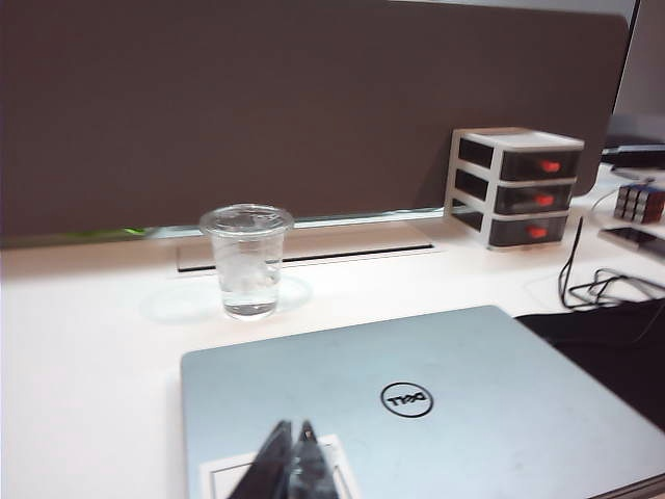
If this picture were rotated 180 degrees, would the silver laptop end up to the right or left of the cup?
1: left
2: right
=> 1
Of left or right, which half of the picture lacks the silver laptop?
1: left
2: right
=> 1
Seen from the wrist camera, should the robot steer its gripper right or left to retreat from the cup?
1: left
2: right
=> 2
